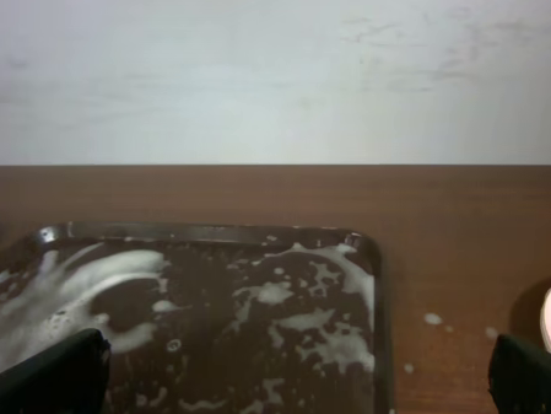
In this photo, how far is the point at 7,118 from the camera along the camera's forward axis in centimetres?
69.1

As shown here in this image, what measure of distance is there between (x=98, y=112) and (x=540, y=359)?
2.276 feet

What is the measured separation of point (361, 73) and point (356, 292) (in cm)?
33.2

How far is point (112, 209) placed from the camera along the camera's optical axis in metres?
0.547

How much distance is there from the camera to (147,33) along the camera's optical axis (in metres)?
0.579

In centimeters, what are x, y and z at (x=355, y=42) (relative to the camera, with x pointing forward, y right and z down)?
(53.2, 10.9, -22.3)

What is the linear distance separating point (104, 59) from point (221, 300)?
0.443m

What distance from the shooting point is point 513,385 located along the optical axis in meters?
0.082

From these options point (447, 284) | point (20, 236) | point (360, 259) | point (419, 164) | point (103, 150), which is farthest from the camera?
point (103, 150)

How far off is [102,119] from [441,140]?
53.3 centimetres

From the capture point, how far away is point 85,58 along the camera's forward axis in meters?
0.614

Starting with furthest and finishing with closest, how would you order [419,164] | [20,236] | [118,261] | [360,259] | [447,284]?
[419,164] → [20,236] → [118,261] → [360,259] → [447,284]

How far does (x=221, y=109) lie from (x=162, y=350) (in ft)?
1.292

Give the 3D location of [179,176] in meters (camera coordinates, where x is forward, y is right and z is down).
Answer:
(0.632, -0.149, -0.048)

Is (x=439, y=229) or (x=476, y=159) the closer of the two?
(x=439, y=229)

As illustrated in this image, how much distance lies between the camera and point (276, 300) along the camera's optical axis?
0.359 meters

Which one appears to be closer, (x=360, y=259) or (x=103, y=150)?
(x=360, y=259)

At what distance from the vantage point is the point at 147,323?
34.8cm

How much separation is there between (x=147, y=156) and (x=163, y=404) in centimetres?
47.6

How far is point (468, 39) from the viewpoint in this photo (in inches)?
19.86

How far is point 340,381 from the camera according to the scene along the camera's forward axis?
0.278m

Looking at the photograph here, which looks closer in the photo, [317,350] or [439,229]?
[317,350]

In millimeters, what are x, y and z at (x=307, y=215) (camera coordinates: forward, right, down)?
(491, 40, 11)
